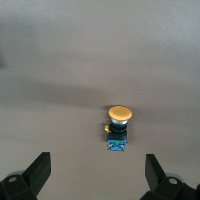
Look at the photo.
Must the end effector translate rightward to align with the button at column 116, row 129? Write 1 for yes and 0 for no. 1
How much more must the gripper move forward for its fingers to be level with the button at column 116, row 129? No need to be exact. 11 centimeters
